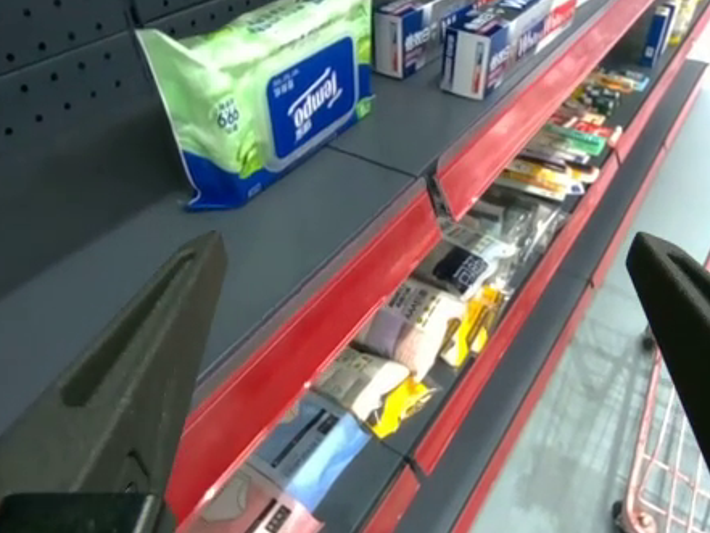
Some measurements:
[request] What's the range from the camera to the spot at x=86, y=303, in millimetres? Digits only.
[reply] 322
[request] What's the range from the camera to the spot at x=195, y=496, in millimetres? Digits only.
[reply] 257
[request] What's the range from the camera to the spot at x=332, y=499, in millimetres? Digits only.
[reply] 635
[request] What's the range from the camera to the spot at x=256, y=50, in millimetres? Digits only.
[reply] 325
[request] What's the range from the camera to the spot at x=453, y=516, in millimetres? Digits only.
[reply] 974
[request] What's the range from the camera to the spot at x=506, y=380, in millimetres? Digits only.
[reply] 1157
